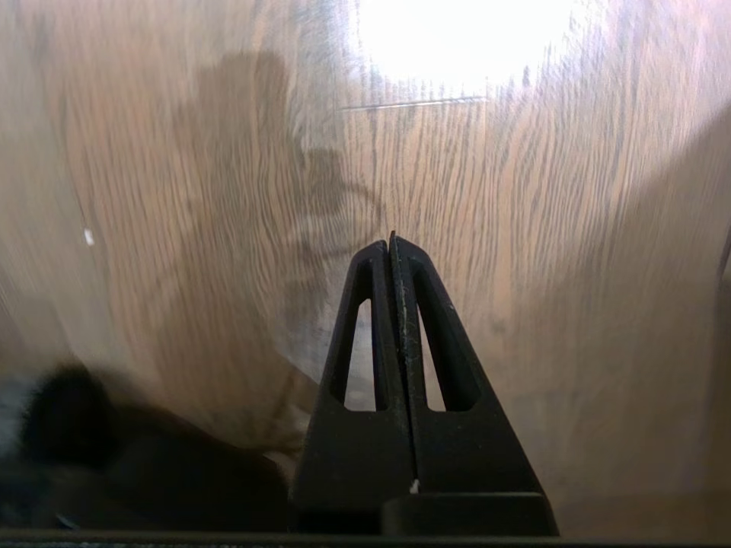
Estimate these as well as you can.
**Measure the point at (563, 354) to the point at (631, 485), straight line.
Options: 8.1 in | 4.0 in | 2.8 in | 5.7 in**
8.1 in

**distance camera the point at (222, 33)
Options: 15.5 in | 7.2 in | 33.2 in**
15.5 in

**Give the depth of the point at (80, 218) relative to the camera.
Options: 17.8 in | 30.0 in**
17.8 in

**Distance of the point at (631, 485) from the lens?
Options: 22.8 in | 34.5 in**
22.8 in

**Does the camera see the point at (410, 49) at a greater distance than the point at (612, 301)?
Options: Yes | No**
No

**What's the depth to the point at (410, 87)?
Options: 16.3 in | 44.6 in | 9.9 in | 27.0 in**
16.3 in

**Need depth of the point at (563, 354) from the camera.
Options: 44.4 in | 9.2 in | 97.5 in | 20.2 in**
20.2 in

